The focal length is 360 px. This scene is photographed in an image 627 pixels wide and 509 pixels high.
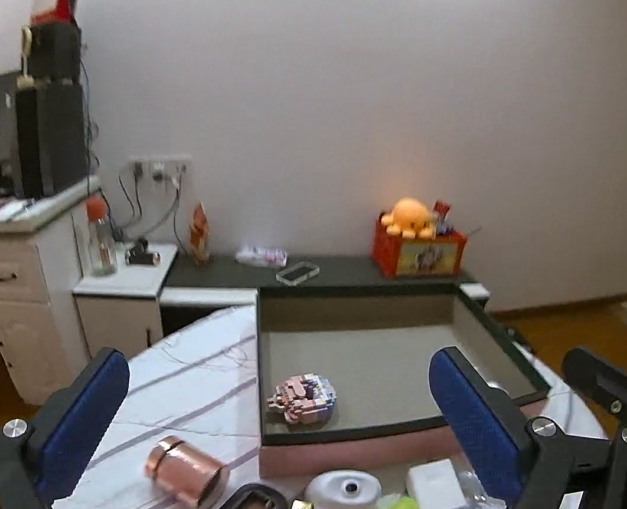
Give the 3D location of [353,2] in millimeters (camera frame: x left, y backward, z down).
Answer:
(-174, -1113, -934)

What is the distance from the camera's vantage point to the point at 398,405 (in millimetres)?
338

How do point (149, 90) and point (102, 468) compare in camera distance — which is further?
point (149, 90)

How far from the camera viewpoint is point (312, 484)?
0.709ft

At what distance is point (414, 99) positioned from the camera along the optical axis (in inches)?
50.99

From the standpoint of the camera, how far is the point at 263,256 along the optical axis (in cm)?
134.6

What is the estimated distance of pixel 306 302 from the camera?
452mm

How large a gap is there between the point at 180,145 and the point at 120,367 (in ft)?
4.18

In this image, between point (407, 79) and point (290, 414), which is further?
point (407, 79)

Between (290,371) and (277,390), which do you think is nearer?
(277,390)

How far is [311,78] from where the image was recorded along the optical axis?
3.957 ft

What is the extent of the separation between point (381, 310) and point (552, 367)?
1497 millimetres

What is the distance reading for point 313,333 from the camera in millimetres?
446

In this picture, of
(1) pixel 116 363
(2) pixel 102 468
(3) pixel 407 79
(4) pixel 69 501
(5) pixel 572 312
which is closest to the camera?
(1) pixel 116 363

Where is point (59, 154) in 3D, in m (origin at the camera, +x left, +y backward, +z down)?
(0.795, -0.914, -0.316)

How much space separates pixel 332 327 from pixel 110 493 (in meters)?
0.33

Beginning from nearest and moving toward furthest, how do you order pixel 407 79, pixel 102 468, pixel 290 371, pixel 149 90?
pixel 102 468, pixel 290 371, pixel 149 90, pixel 407 79

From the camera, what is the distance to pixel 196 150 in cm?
123.5

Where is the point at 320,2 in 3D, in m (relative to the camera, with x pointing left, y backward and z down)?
(-0.049, -1.099, -0.917)

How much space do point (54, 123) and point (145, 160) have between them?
39.6 centimetres

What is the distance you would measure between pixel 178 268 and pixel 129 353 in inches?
14.07

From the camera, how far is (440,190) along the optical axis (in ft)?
4.78

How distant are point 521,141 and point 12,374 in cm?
227.8
